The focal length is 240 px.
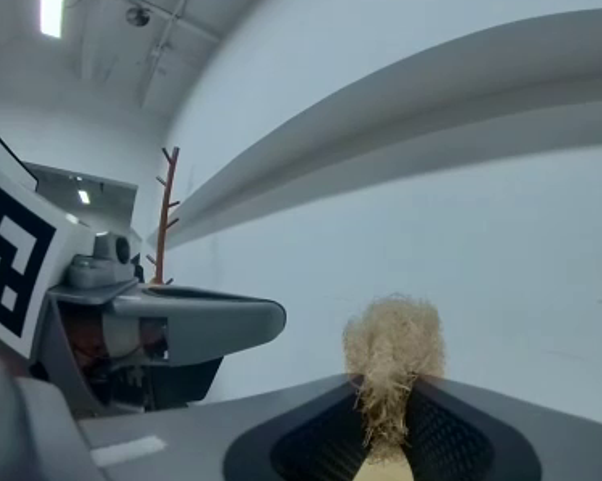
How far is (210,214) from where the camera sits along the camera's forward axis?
1.421 meters

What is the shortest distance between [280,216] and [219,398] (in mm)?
1047

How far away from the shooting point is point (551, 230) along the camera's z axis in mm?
243

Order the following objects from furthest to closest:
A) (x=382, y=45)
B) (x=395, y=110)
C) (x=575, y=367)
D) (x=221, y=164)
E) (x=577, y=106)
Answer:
(x=221, y=164) > (x=395, y=110) > (x=382, y=45) > (x=577, y=106) > (x=575, y=367)

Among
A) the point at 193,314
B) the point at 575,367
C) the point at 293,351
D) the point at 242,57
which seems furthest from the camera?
the point at 242,57

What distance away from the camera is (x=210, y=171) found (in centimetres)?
100.8

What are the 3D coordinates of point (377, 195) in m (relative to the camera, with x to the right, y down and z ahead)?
(0.168, -0.105, 0.530)

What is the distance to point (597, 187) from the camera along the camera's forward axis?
0.604 ft

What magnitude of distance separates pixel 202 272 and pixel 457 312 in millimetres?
1371

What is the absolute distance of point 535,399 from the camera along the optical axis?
0.721 feet

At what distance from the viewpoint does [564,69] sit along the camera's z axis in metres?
0.207

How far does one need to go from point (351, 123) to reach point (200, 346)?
1.860ft

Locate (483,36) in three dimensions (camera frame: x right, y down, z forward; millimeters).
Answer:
(242, -327, 238)

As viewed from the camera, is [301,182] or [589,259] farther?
[301,182]

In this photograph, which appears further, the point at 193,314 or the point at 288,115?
the point at 288,115

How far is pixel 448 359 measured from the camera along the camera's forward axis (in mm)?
356

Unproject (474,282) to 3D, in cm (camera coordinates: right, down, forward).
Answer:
(29.0, 7.2, 33.9)

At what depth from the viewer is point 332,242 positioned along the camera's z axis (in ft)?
2.062

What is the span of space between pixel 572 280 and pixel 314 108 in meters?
0.604

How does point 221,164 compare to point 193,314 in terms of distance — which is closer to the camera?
point 193,314

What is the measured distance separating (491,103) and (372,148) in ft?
0.949

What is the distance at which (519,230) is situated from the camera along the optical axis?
0.938 feet

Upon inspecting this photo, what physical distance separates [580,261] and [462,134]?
0.320m
